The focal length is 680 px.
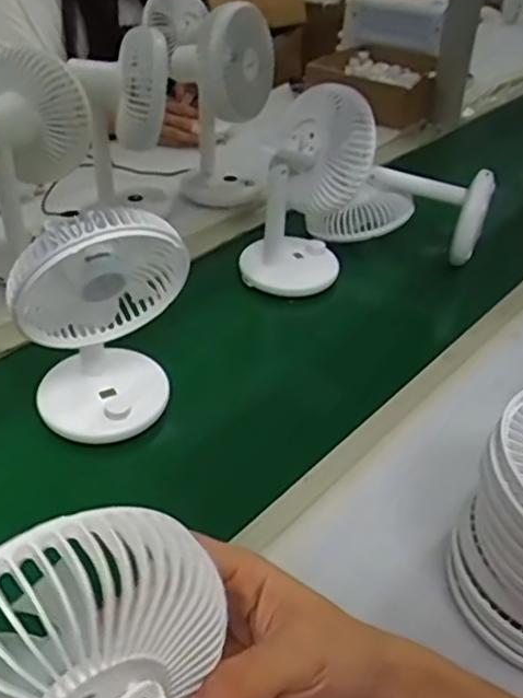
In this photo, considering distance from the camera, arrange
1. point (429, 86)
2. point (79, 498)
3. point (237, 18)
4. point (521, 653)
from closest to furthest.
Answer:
point (521, 653), point (79, 498), point (237, 18), point (429, 86)

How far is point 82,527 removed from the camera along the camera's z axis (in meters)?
0.227

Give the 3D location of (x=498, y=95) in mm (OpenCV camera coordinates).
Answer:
(472, -505, 1367)

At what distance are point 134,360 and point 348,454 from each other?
0.211m

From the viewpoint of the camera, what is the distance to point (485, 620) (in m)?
0.426

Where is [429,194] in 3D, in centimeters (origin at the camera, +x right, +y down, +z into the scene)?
(19.6, -18.1, 80.2)

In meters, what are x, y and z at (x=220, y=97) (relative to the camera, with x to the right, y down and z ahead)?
(-0.049, -0.297, 0.799)

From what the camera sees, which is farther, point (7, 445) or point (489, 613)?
point (7, 445)

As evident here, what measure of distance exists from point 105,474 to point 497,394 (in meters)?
0.365

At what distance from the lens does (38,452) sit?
1.882 ft

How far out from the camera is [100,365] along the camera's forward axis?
0.606 metres

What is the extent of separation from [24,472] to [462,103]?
40.59 inches

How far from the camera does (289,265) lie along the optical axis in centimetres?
77.2

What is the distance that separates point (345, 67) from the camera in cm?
126.8

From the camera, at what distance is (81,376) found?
59.7cm

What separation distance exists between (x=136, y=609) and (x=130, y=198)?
685 millimetres

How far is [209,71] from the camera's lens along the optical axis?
2.538 ft

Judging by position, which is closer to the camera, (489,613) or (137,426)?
(489,613)

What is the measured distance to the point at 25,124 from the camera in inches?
26.04

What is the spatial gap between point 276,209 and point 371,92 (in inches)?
20.23

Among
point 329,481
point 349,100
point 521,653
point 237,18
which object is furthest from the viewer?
point 237,18

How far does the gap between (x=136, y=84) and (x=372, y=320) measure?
39.8 centimetres

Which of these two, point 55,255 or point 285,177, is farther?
point 285,177
